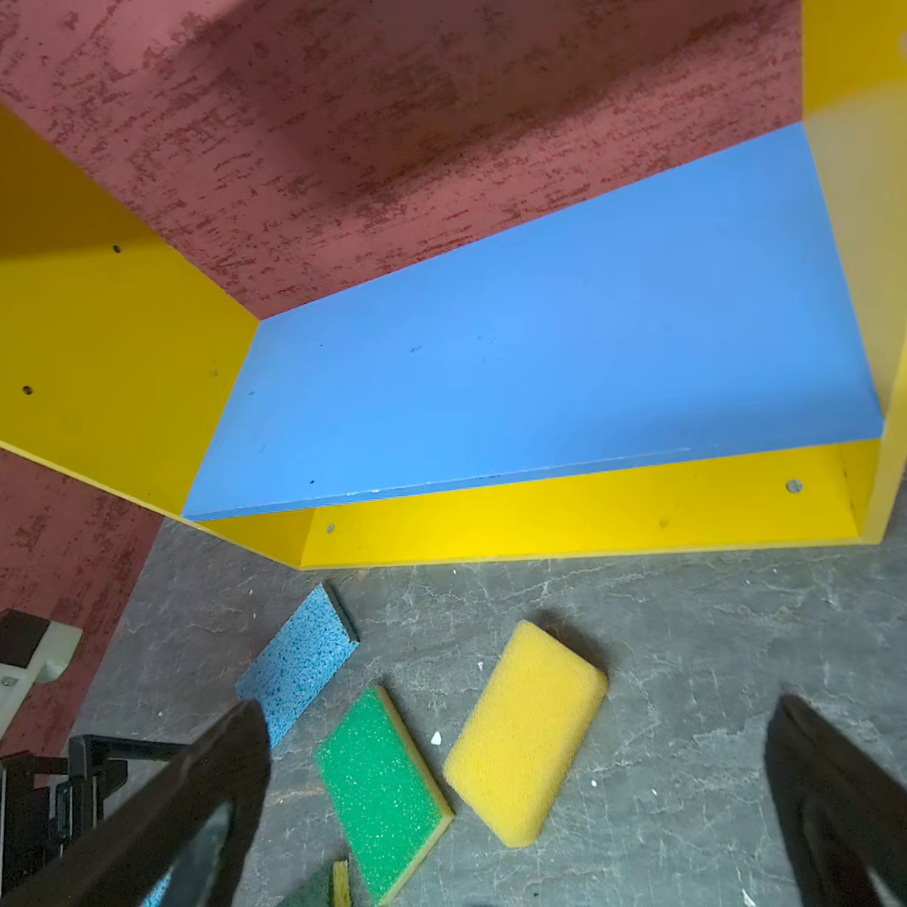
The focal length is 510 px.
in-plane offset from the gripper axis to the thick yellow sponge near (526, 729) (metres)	0.009 right, 0.219 down
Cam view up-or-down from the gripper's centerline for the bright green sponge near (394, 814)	down
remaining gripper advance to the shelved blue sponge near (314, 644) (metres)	0.277
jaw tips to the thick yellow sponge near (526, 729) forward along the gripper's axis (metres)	0.160
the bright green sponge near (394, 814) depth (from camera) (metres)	0.355
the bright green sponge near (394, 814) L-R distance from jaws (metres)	0.082 left
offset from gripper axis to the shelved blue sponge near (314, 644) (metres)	0.181 left, 0.273 down
